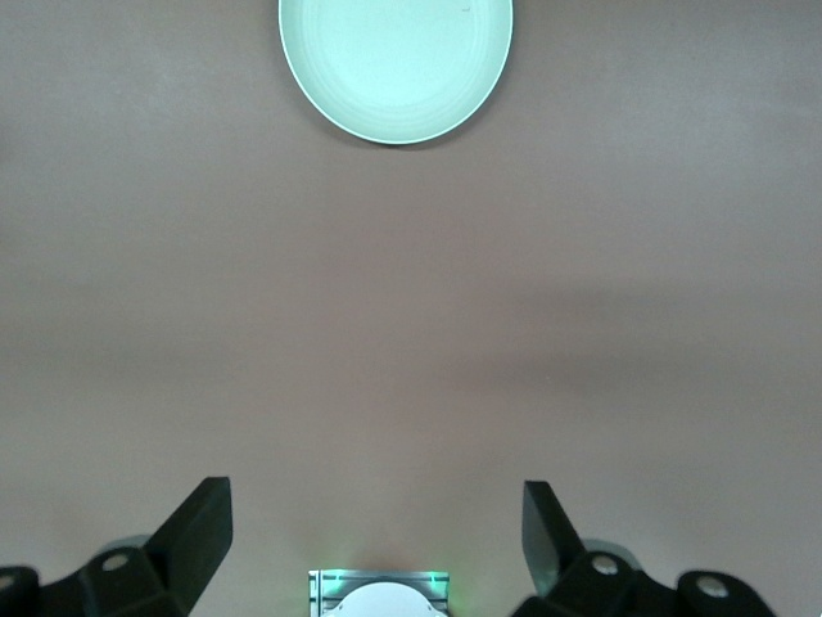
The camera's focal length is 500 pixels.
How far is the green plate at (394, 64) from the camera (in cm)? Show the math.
Real span: about 21.0 cm
Edges: (292, 72), (501, 72)
Span in the image = 501 - 292 = 209 px
Distance from the camera = focal length * real span / span in the image = 500 * 21.0 / 209 = 50.2 cm
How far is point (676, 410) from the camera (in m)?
0.64
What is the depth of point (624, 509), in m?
0.68
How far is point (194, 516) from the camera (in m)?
0.13
